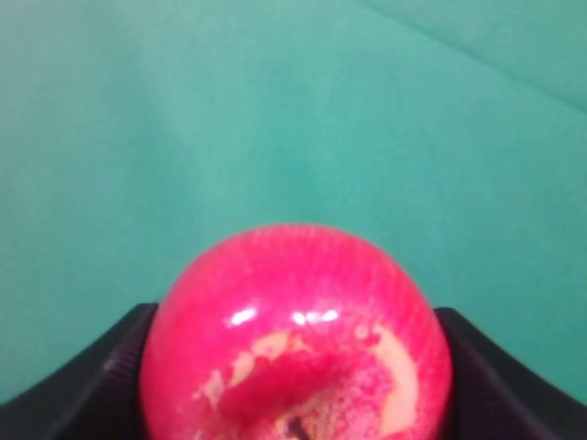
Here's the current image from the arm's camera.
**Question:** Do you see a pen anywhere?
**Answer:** No.

**Question:** Looking at this photo, what's the depth of the green table at (275, 110)?
**Answer:** 0.19 m.

